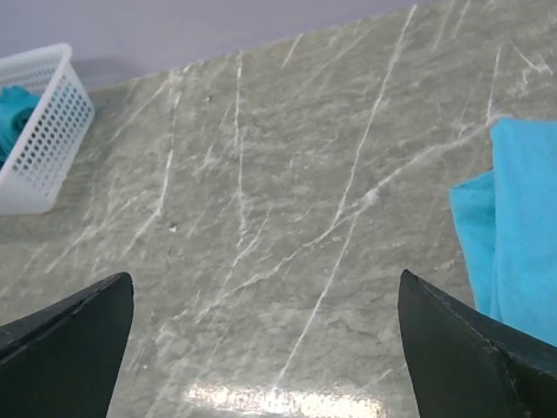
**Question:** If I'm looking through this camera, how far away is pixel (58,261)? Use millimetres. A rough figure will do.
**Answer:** ~603 mm

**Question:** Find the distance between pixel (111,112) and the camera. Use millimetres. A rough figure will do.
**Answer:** ~731 mm

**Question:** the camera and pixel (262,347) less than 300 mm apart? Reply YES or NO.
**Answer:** NO

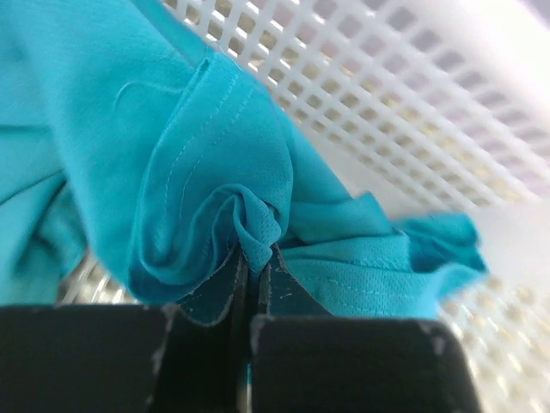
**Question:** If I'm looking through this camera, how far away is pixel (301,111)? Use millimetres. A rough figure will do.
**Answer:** ~165 mm

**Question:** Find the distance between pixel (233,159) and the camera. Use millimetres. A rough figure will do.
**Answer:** ~135 mm

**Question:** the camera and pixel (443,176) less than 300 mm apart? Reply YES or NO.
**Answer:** YES

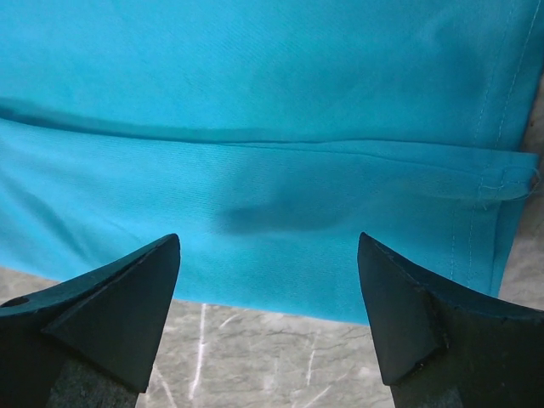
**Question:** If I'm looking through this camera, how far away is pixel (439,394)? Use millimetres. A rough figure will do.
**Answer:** ~76 mm

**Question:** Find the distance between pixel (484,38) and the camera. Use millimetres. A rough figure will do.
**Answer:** ~139 mm

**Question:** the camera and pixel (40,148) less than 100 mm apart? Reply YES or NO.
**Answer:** NO

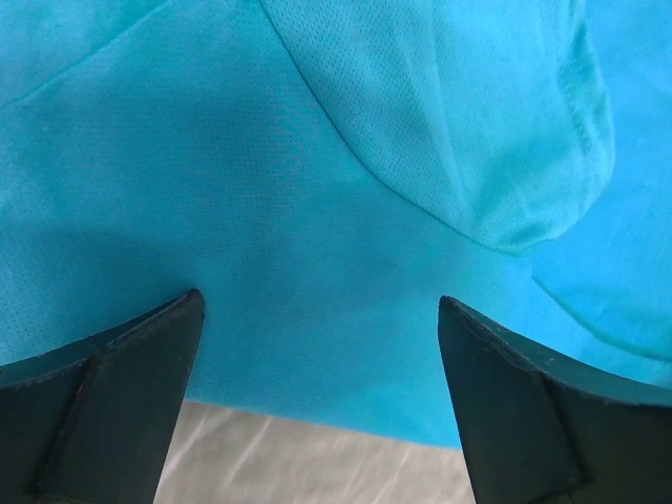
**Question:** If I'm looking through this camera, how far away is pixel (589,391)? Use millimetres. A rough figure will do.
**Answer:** ~65 mm

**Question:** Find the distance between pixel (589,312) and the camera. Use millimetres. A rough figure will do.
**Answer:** ~259 mm

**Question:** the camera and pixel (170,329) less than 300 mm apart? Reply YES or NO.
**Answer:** YES

